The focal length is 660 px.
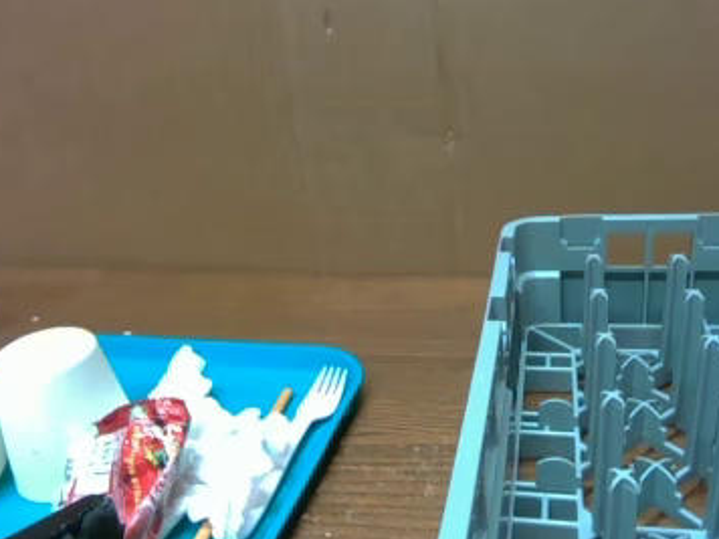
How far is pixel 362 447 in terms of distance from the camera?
413 millimetres

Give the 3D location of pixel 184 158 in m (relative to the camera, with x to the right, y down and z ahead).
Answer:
(-0.173, -0.111, 0.687)

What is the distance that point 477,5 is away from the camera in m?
0.539

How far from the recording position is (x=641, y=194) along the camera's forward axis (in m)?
0.555

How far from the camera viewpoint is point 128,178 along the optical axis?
72.1 cm

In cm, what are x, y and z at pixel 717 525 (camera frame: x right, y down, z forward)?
(16.4, 11.8, 27.9)

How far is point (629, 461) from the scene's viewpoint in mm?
363

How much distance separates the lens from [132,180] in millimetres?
721

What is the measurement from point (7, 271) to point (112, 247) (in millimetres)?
144

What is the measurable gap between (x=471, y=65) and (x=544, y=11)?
2.89 inches

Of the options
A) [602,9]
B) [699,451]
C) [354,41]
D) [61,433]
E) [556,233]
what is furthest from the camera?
[354,41]

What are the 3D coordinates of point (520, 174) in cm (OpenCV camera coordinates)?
(14.5, -8.6, 58.2)

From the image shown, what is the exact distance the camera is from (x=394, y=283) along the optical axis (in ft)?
2.113

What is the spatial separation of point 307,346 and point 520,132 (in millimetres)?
261

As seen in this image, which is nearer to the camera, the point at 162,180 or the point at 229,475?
the point at 229,475

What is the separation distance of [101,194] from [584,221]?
526mm

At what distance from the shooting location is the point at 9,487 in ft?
1.362

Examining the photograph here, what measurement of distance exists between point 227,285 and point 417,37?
310 millimetres

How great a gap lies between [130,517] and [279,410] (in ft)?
0.435

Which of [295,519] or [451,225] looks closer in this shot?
[295,519]

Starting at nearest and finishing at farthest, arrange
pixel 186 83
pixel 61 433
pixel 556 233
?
pixel 61 433
pixel 556 233
pixel 186 83

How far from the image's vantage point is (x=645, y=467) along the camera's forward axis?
325 millimetres

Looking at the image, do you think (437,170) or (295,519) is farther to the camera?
(437,170)
